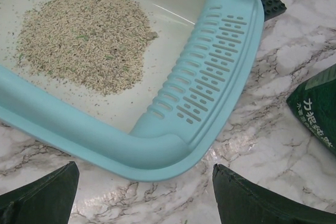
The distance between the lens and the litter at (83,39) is 392 mm.
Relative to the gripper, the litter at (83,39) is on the left.
